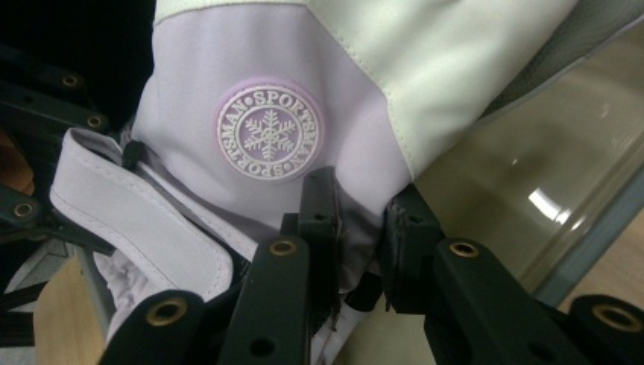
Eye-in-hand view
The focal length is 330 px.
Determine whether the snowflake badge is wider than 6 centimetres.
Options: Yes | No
No
